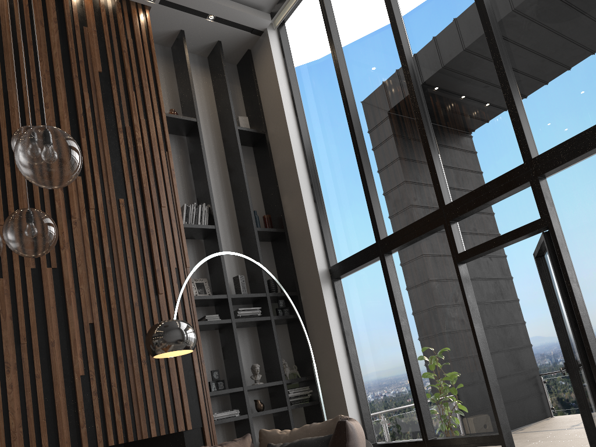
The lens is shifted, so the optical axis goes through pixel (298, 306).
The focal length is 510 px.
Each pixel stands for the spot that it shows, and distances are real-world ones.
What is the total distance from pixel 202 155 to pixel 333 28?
2073mm

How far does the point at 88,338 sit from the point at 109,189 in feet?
4.94

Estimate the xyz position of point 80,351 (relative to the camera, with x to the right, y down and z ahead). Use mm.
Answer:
(-1895, 396, 4440)

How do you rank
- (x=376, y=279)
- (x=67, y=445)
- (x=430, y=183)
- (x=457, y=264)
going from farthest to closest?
(x=376, y=279)
(x=430, y=183)
(x=457, y=264)
(x=67, y=445)

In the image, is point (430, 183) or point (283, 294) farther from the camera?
point (283, 294)

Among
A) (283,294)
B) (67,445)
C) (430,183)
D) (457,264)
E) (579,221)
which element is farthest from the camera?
(283,294)

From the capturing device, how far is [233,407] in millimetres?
5606

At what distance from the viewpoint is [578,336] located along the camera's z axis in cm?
381

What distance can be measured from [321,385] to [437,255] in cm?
207

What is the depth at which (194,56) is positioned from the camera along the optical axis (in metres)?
6.69

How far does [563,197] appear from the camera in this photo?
12.7 ft

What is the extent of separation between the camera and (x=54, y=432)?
4169 mm

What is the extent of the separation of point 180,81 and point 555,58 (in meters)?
4.30

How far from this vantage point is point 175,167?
19.9ft

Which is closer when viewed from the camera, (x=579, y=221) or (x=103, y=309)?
(x=579, y=221)

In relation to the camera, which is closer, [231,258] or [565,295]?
[565,295]

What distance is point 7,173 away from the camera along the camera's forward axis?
4.47 meters

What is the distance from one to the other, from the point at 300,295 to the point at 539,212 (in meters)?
2.97

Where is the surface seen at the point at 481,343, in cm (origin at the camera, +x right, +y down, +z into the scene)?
(159, 32, 442)

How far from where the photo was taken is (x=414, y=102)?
4849 millimetres

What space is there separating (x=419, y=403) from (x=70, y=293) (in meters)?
3.40

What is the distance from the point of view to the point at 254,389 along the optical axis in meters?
5.53

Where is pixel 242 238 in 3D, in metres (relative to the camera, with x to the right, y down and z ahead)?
(-0.69, -0.83, 6.29)
